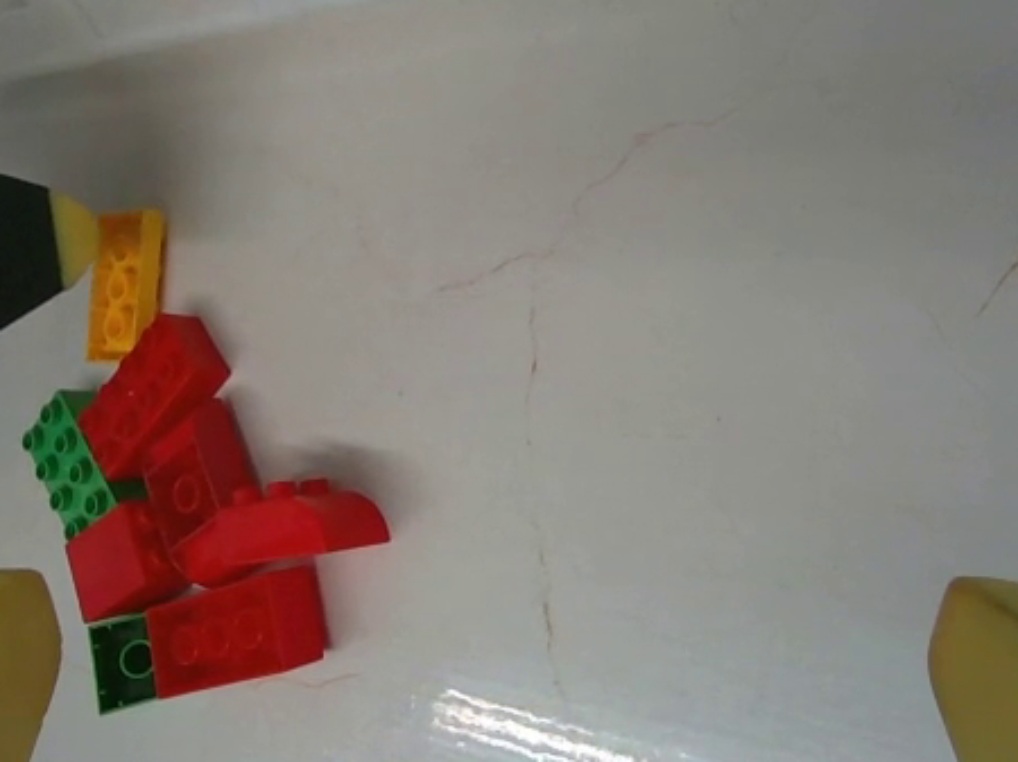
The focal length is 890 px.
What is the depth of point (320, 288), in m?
0.324
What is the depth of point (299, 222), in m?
0.334
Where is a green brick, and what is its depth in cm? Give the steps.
Position in the image: (116, 641)
Endpoints: (117, 620), (128, 706)
Span in the image = sqrt((128 - 117)^2 + (706 - 620)^2) = 87 px
True span: about 3.0 cm
Distance = focal length * true span / span in the image = 890 * 3.0 / 87 = 30.7 cm
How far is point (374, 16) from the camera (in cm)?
32.7
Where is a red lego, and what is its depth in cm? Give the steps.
Position in the image: (256, 627)
Endpoints: (226, 589), (246, 679)
Span in the image = sqrt((246 - 226)^2 + (679 - 589)^2) = 92 px
True span: about 3.0 cm
Distance = focal length * true span / span in the image = 890 * 3.0 / 92 = 29.0 cm
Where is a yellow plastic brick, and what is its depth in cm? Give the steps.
Position in the image: (132, 238)
Endpoints: (121, 355), (132, 213)
Span in the image = sqrt((132 - 121)^2 + (355 - 213)^2) = 142 px
True span: about 5.9 cm
Distance = focal length * true span / span in the image = 890 * 5.9 / 142 = 37.0 cm
